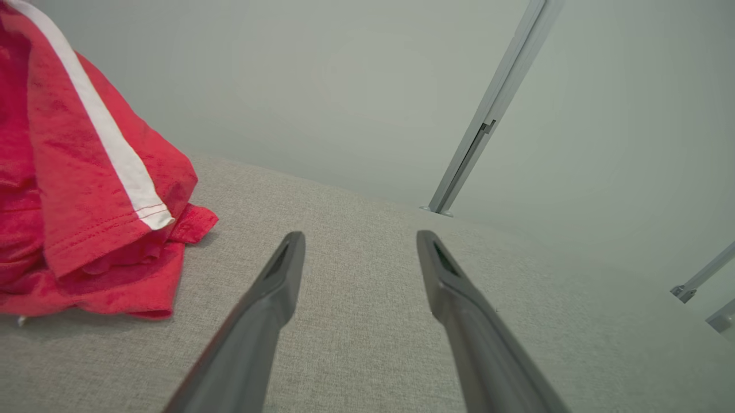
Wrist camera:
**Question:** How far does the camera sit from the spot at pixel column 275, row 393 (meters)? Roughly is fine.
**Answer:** Depth: 0.17 meters.

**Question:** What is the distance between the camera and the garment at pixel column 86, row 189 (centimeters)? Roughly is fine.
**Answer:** Estimated at 16 centimeters.

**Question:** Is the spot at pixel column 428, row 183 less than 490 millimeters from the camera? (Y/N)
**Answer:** N.

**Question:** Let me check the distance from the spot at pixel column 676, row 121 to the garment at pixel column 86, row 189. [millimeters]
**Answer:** Around 1054 millimeters.

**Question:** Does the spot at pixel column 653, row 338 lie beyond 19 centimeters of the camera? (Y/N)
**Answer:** Y.

